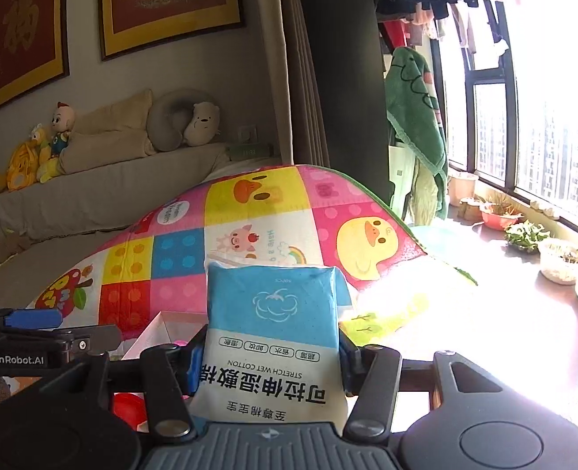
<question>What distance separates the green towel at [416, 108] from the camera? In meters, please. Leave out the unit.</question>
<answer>1.316</answer>
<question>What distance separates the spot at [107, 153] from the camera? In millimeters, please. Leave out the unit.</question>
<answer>1211</answer>
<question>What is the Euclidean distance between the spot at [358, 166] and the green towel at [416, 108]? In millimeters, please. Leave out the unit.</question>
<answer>500</answer>
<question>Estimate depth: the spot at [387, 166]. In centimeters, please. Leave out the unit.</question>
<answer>114.8</answer>
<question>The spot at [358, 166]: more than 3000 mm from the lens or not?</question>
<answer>No</answer>
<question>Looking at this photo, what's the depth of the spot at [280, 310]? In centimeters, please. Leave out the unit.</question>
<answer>11.4</answer>
